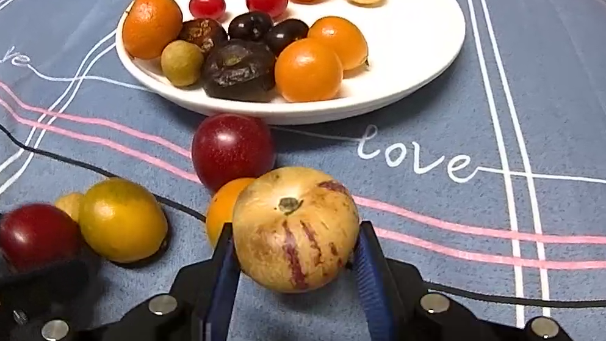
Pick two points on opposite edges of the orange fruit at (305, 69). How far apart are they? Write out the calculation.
True size ~ 3.6 cm
Opposite edges: (274, 69), (342, 69)
Apparent size = 342 - 274 = 68 px
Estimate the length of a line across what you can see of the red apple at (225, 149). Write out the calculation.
True size ~ 3.9 cm
Opposite edges: (192, 161), (270, 134)
Apparent size = sqrt((270 - 192)**2 + (161 - 134)**2) = 83 px
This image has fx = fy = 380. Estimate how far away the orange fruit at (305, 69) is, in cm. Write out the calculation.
Distance = focal length * true size / apparent size = 380 * 3.6 / 68 = 20.1 cm
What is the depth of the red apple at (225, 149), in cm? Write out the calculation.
Distance = focal length * true size / apparent size = 380 * 3.9 / 83 = 17.9 cm
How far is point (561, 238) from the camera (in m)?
0.15
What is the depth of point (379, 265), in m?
0.09
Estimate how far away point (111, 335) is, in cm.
7.0
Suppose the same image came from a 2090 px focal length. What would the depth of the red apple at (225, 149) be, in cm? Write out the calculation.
Distance = focal length * true size / apparent size = 2090 * 3.9 / 83 = 98.2 cm
